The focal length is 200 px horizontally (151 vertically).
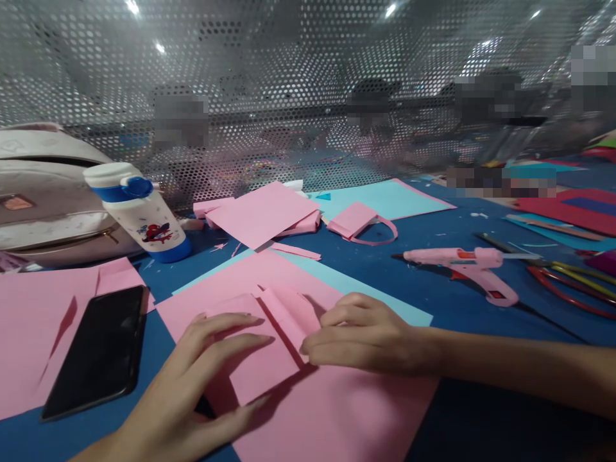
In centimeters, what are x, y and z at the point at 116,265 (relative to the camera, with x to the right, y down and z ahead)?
(-32.6, 7.9, 28.9)

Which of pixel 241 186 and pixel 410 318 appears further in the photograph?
pixel 241 186

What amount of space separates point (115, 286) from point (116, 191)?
207mm

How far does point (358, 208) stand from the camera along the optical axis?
0.447m

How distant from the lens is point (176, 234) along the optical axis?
0.307m

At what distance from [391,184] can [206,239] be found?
56.4 centimetres

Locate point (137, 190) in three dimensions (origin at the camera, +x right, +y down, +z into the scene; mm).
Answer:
(-220, -70, 221)

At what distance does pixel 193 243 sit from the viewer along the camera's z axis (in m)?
0.386

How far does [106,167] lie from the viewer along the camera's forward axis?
0.211 m

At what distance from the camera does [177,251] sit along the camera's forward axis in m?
0.329

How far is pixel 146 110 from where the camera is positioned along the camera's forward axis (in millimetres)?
684

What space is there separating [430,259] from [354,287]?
12.2cm

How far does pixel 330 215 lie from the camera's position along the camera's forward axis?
18.80 inches

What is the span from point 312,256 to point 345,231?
0.092 meters

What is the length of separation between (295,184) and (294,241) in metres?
0.206

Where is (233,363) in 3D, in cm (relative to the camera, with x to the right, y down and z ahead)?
(-6.1, 14.4, 15.8)

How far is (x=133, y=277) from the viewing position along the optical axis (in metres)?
0.293

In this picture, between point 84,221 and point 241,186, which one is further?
point 241,186

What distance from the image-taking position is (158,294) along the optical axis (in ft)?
0.909

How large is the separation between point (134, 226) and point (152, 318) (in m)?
0.176
